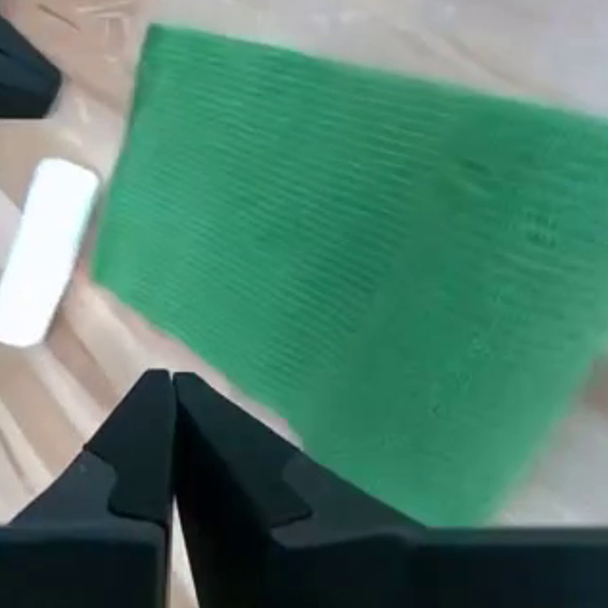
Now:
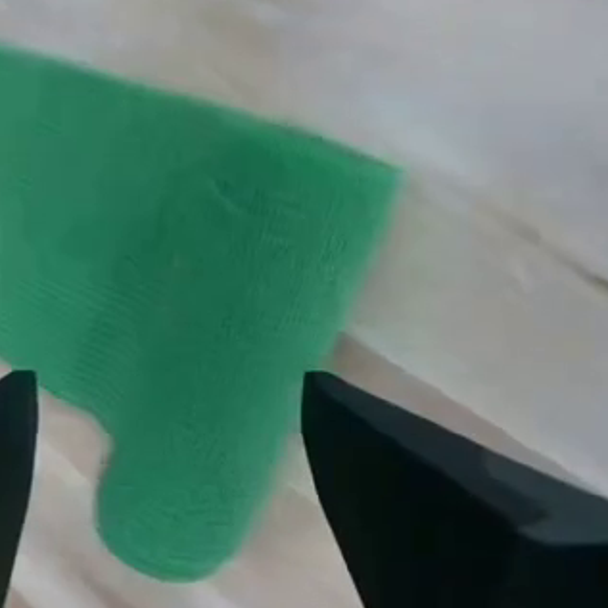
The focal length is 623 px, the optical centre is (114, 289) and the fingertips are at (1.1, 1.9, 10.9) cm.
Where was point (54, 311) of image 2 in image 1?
[249, 304]
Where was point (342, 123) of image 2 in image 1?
out of view
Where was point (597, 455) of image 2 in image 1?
out of view
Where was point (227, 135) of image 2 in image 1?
[477, 115]
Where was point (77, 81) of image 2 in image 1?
[303, 67]
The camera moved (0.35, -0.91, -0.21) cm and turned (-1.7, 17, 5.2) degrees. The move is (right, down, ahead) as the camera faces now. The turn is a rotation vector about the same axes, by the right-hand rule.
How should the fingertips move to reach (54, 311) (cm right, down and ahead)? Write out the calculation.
Same point in image 1: (249, 304)
Lens distortion: small
With the camera's turn undone = (249, 304) rotated by (1.7, -17, -5.2) degrees = (62, 282)
Shift in y = 282 - 311 = -29 px
Pixels from centre = 282 - 289 = -7 px
Depth = (focal length · move down - pixels from centre · move ahead) / shift = (623 · (-0.91) - (-7) · (-0.21)) / (-29) = (-566.93 - 1.47) / (-29) = -568.4 / (-29) = 19.6 cm
Right of the camera = (x - centre x) · depth / focal length = (54 - 114) · 19.6 / 623 = -1.9 cm
Down from the camera = (y - centre y) · depth / focal length = (311 - 289) · 19.6 / 623 = 0.7 cm
Offset = (right, down, depth) - fingertips = (-1.9, 0.7, 19.6) - (1.1, 1.9, 10.9) = (-3.0, -1.2, 8.7) cm
Between the fingers? no
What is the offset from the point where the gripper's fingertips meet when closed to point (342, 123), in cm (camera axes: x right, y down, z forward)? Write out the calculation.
Same point in image 1: out of view, so can't triangulate
Depth ≈ 15.1 cm
Right of the camera = (x - centre x) · depth / focal length = (342 - 114) · 15.1 / 623 = 5.5 cm
Down from the camera = (y - centre y) · depth / focal length = (123 - 289) · 15.1 / 623 = -4.0 cm
Offset = (right, down, depth) - fingertips = (5.5, -4.0, 15.1) - (1.1, 1.9, 10.9) = (4.4, -5.9, 4.2) cm
Between the fingers? no
